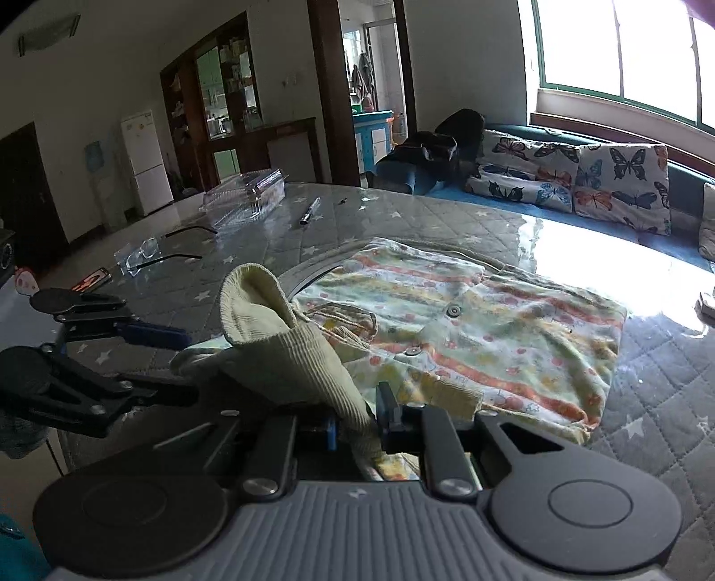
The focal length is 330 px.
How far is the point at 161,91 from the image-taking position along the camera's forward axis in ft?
11.449

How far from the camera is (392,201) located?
2.025 feet

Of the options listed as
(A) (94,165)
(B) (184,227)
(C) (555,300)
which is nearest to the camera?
(C) (555,300)

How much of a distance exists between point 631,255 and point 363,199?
1.658 ft

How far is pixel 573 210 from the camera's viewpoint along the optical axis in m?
1.383

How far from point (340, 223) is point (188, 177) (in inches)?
190.02

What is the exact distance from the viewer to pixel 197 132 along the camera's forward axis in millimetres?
3850

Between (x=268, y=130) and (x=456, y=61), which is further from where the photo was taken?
(x=268, y=130)

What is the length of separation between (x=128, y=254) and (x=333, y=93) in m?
2.442

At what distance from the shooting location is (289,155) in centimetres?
284.7

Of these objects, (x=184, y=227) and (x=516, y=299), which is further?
(x=184, y=227)

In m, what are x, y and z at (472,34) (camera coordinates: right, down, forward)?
(0.712, -1.712, 1.442)

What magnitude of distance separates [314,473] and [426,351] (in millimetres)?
136

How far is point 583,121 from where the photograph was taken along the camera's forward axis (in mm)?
1578

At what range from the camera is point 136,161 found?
330.3 centimetres

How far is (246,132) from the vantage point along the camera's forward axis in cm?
255.3

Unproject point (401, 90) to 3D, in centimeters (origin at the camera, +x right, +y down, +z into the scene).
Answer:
(58.3, -295.1, 374.4)

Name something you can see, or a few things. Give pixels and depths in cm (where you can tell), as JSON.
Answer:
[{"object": "clear plastic box", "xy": [246, 197]}, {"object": "phone", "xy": [92, 280], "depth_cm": 50.7}, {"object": "table", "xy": [662, 402]}, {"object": "pen", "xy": [309, 211], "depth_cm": 59.7}]
